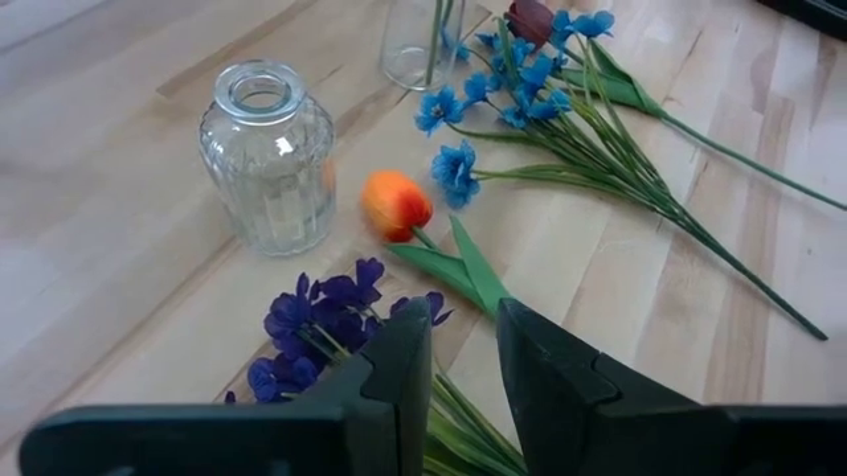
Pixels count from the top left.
Operator: Hey, how wide's the orange bud?
Robot: 0.039 m
Operator: How far from the camera would you say the dark red tulip is?
Robot: 0.358 m
Operator: Along the viewing direction, how far away is the vase seen at x=421, y=39?
Robot: 0.364 m
Operator: what is distance of the bloom seen at x=454, y=160 to the camera
Robot: 0.270 m
